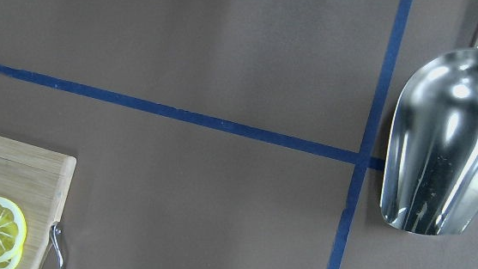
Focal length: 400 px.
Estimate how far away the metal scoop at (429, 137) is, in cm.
32.0
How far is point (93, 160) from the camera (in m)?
0.371
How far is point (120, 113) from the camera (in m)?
0.369
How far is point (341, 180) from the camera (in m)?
0.346
